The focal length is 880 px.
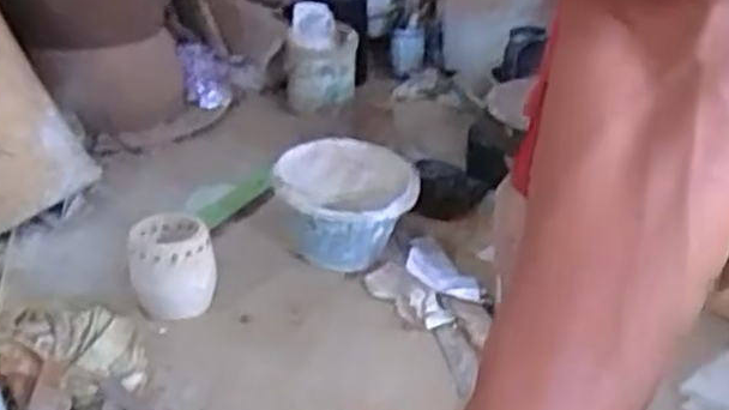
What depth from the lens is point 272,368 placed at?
1438 millimetres

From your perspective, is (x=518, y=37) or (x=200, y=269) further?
(x=518, y=37)

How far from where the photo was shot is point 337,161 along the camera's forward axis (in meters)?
1.77

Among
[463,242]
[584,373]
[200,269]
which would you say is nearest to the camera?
[584,373]

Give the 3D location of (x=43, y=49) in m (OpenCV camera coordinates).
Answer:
(-0.673, -0.320, 2.020)

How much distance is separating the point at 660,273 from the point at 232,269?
1.39 meters

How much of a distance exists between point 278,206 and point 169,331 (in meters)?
0.38

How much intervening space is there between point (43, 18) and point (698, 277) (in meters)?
1.95

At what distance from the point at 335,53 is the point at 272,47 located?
279mm

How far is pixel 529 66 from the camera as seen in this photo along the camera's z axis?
1.81 meters

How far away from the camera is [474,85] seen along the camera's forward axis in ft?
7.92

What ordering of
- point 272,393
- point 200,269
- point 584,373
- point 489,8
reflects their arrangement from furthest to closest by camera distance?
1. point 489,8
2. point 200,269
3. point 272,393
4. point 584,373

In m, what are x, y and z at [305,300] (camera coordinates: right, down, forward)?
(-0.105, 0.179, 1.630)

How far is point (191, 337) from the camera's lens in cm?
151.4

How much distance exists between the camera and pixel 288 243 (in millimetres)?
1741

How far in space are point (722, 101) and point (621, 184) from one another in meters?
0.05

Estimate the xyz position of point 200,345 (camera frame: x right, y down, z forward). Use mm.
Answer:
(-270, 240, 1496)

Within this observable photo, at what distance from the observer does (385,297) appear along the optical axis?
1596mm

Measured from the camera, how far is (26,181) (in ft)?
6.10

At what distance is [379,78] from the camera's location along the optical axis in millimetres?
2560

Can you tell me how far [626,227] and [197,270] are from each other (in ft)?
4.20

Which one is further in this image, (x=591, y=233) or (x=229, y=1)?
(x=229, y=1)

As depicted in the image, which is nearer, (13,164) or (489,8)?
(13,164)
